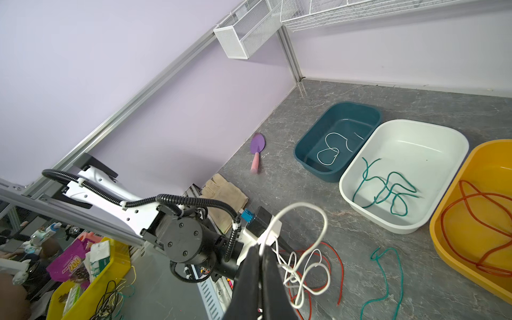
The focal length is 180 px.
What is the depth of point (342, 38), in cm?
64.7
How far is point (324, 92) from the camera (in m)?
0.756
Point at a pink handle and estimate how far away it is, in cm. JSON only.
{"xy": [256, 155], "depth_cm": 70.2}
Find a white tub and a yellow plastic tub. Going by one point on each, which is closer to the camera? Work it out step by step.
White tub: at (422, 150), depth ≈ 43.3 cm
Yellow plastic tub: at (82, 310), depth ≈ 59.4 cm
Compare the depths: 43.3 < 59.4
Answer: white tub
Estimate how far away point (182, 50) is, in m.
0.620
